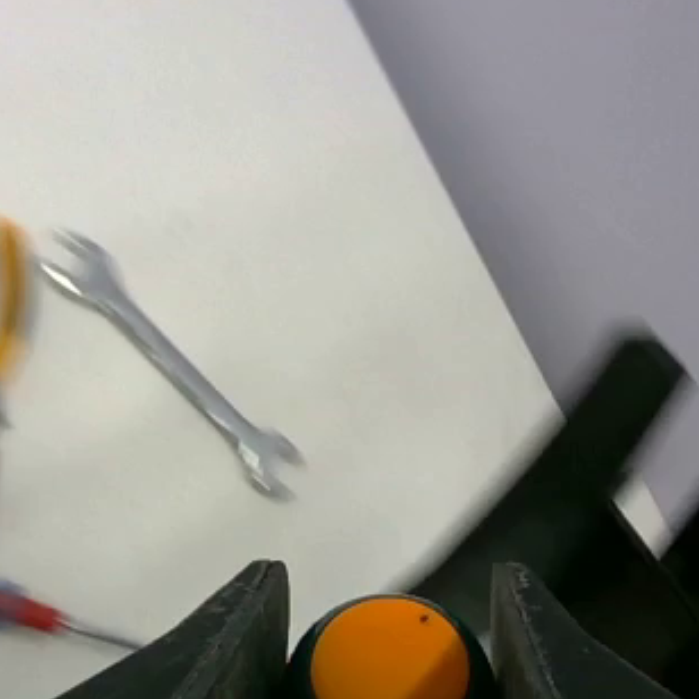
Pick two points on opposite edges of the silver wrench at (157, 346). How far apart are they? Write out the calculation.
Physical size: about 14.2 cm
Endpoints: (75, 263), (275, 464)
Size in pixels = sqrt((275 - 75)^2 + (464 - 263)^2) = 284 px
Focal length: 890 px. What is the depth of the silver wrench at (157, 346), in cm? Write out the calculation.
Depth = focal length * physical size / size in pixels = 890 * 14.2 / 284 = 44.5 cm
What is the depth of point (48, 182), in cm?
43.0
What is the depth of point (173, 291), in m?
0.468
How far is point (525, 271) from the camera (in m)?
0.711
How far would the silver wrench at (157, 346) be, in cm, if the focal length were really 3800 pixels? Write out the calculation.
Depth = focal length * physical size / size in pixels = 3800 * 14.2 / 284 = 190.0 cm
